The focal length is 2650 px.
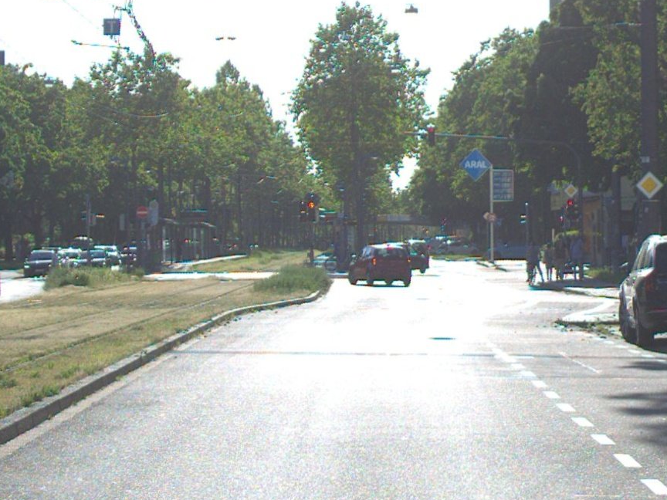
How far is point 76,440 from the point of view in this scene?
20.9m

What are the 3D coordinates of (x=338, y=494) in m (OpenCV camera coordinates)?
(0.03, 1.53, 16.69)

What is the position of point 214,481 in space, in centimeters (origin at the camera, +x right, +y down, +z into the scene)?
(-78, 151, 1737)

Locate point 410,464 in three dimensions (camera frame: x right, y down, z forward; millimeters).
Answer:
(546, 1519, 18894)

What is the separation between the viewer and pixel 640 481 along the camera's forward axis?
58.5ft

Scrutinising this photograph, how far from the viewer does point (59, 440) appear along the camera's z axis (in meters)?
21.0

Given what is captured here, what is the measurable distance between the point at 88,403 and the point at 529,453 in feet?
19.4

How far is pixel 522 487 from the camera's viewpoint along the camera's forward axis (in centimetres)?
1720

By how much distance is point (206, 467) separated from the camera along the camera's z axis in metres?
18.6

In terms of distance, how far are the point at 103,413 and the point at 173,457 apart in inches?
189

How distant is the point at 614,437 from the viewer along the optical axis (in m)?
21.5

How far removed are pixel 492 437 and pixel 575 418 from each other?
279 centimetres

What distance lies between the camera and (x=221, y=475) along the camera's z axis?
17867 millimetres

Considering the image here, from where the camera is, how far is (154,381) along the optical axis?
29619 mm

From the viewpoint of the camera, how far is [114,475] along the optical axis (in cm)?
1789
